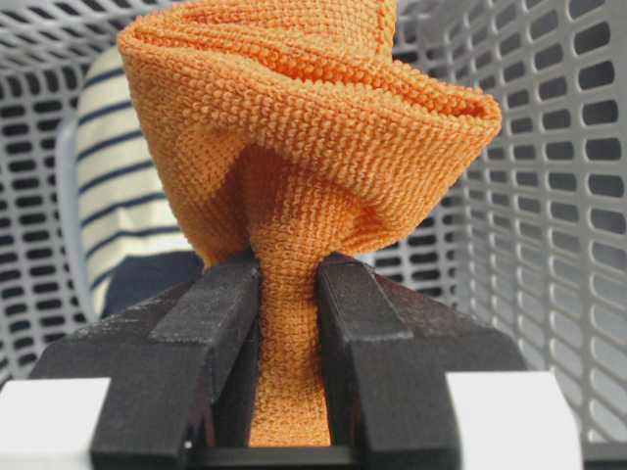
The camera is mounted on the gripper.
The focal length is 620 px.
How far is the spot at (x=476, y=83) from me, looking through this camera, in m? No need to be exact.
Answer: About 0.41 m
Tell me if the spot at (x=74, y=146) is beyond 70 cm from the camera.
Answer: Nope
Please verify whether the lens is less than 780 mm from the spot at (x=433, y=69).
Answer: Yep
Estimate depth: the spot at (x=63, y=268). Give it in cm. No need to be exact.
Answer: About 48 cm
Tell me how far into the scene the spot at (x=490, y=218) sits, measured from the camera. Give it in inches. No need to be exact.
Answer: About 17 in
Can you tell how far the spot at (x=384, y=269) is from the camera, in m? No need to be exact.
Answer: About 0.52 m
